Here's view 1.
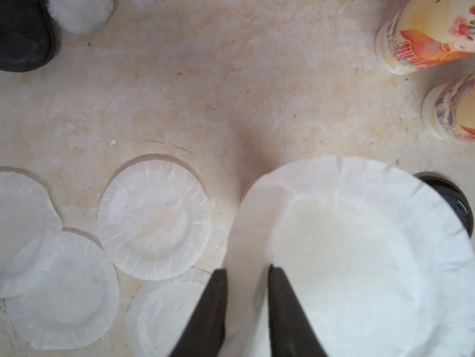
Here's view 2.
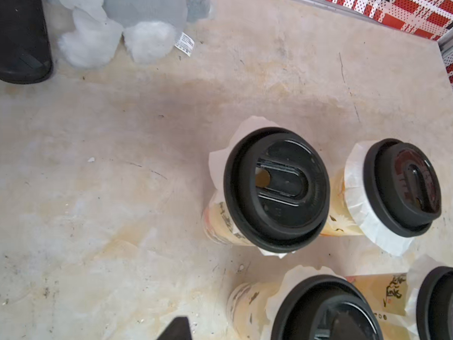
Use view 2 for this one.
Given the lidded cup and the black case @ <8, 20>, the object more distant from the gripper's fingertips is the black case.
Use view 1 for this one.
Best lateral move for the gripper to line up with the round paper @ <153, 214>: left.
